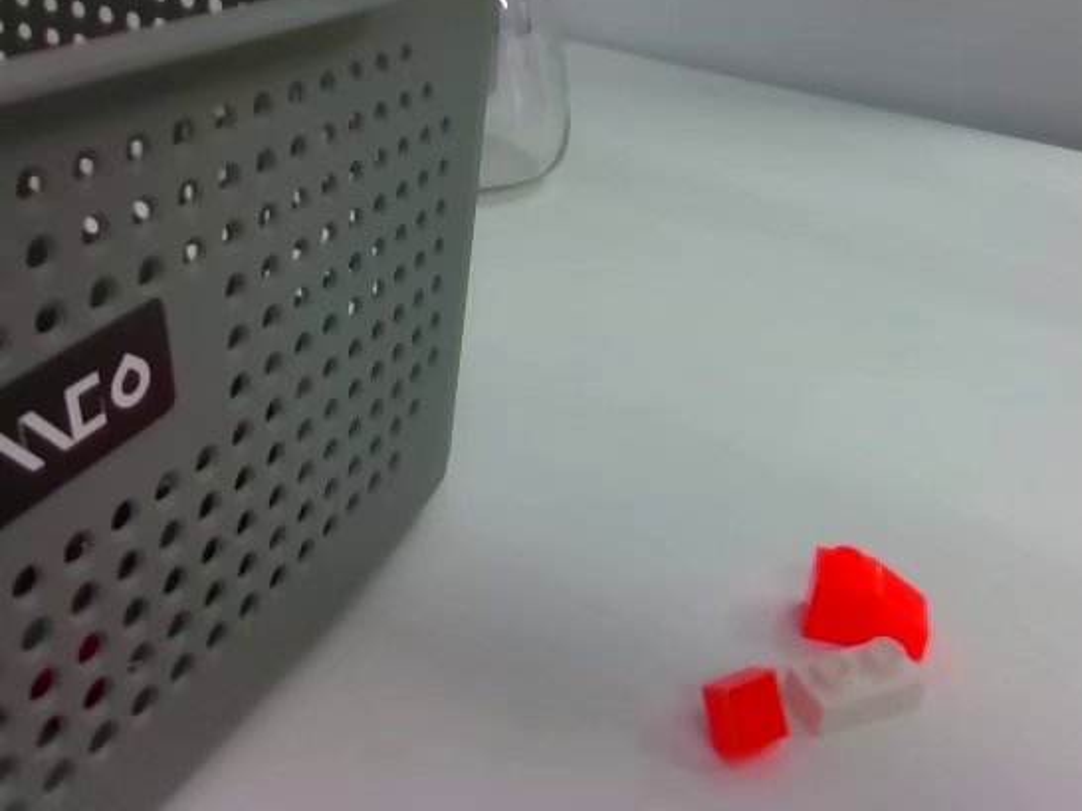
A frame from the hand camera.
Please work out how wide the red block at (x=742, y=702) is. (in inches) 0.7 in
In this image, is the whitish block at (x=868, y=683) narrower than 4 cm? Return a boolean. True
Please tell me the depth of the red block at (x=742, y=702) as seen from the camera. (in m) 0.279 m
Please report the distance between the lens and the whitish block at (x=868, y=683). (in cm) 29.4 cm
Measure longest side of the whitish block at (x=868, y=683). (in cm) 3.4 cm
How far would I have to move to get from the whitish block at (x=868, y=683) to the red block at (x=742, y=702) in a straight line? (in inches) 1.4 in
